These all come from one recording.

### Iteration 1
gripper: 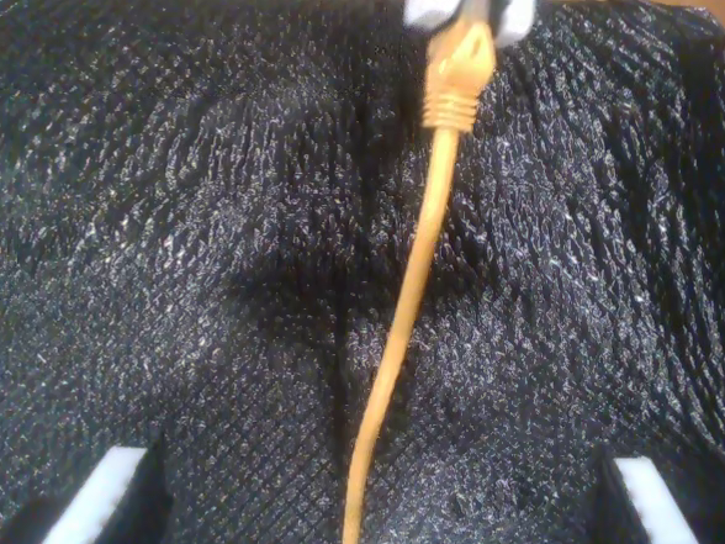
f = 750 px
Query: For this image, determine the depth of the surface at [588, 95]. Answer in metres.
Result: 0.469

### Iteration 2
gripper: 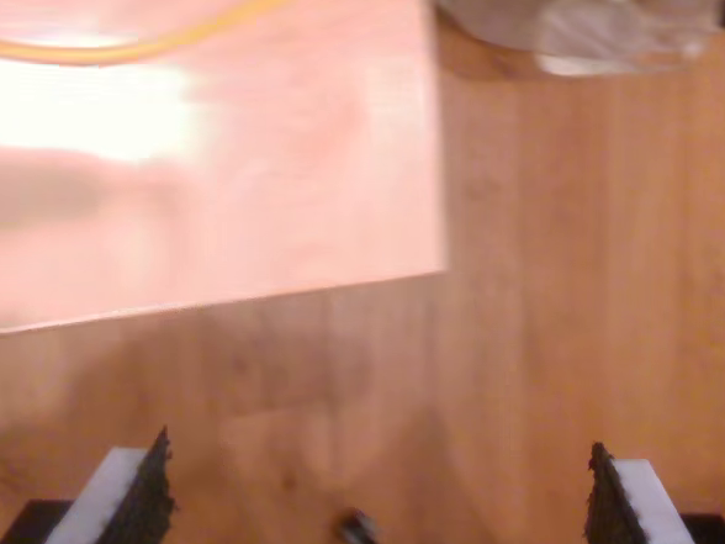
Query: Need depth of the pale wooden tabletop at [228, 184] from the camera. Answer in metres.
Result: 0.295
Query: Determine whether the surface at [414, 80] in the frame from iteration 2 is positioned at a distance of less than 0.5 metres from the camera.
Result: yes

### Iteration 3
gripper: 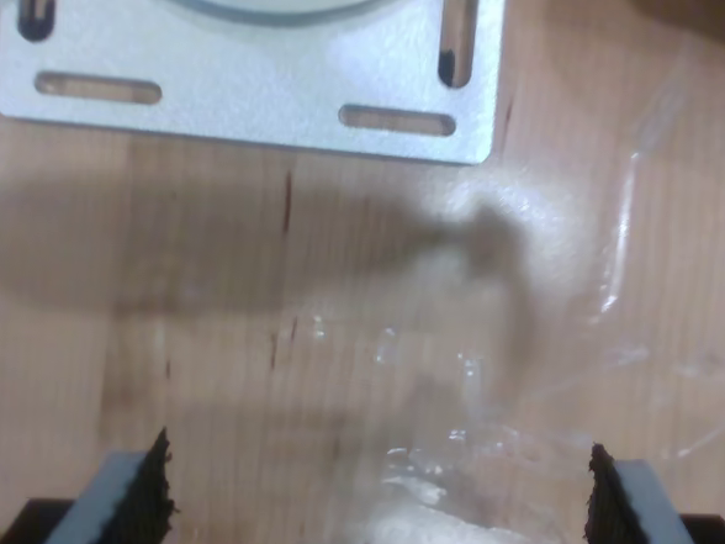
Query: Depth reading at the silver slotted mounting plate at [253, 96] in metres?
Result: 0.192
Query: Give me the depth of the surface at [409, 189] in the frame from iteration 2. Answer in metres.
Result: 0.328
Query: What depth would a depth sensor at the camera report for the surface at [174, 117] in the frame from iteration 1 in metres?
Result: 0.457
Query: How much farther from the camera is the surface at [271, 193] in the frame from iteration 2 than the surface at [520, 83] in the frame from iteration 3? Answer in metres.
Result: 0.101
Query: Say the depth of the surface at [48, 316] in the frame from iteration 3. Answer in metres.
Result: 0.196
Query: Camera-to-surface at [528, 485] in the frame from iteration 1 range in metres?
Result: 0.423
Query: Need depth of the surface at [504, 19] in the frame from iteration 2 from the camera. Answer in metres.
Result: 0.380
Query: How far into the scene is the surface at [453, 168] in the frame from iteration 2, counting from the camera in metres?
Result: 0.447
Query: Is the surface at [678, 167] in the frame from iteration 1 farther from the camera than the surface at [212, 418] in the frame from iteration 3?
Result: yes
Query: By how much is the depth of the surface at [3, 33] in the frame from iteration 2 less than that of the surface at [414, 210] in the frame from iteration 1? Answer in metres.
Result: 0.195
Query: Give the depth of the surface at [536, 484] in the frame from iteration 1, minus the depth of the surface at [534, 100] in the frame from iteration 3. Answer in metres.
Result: 0.221
